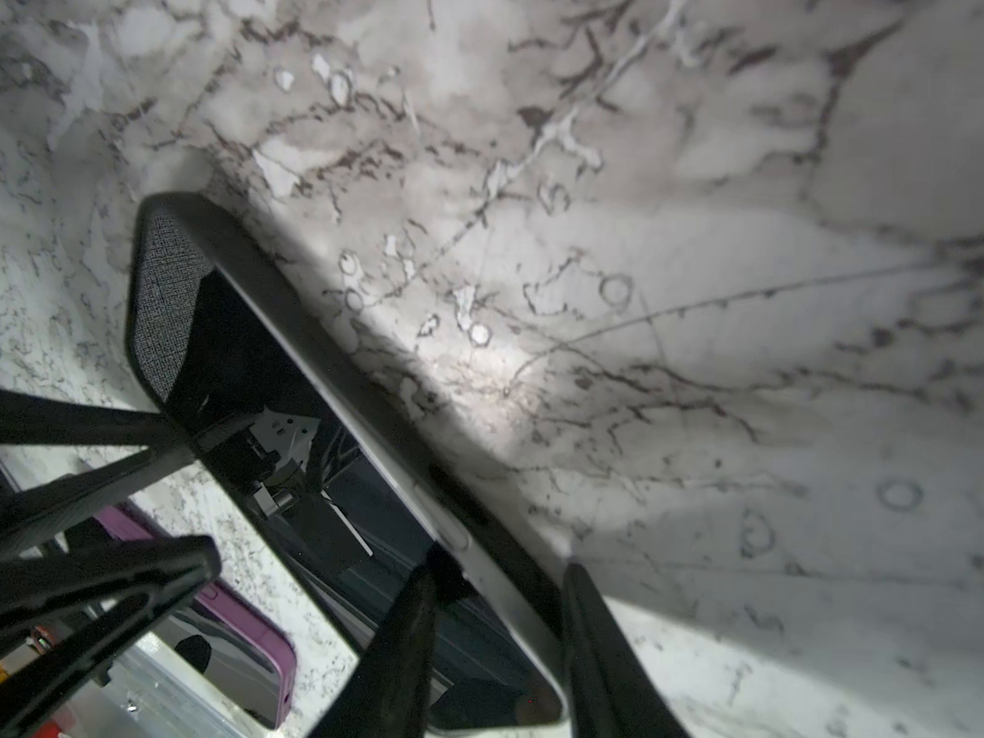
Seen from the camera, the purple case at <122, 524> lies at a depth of 188mm.
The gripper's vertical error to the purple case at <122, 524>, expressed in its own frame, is 62mm down.
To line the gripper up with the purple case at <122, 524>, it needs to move 171mm left.
